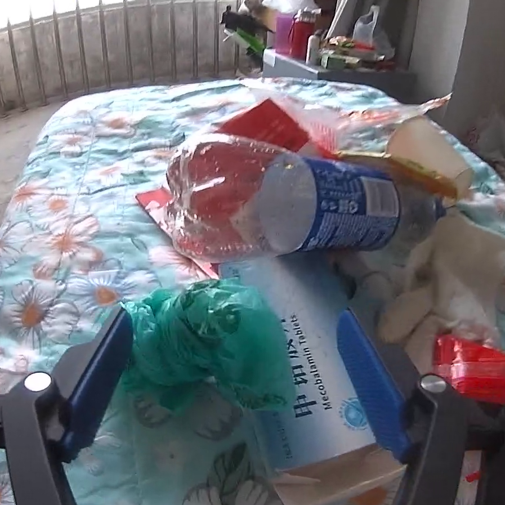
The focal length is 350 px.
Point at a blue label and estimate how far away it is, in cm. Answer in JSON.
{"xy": [357, 211], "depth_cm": 19.6}
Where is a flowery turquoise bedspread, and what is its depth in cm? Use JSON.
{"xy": [172, 495], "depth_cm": 13.2}
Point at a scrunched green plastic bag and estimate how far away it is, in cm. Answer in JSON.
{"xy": [216, 333], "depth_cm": 12.0}
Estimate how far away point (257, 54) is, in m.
1.466
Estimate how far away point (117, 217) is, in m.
0.286
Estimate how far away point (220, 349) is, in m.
0.119
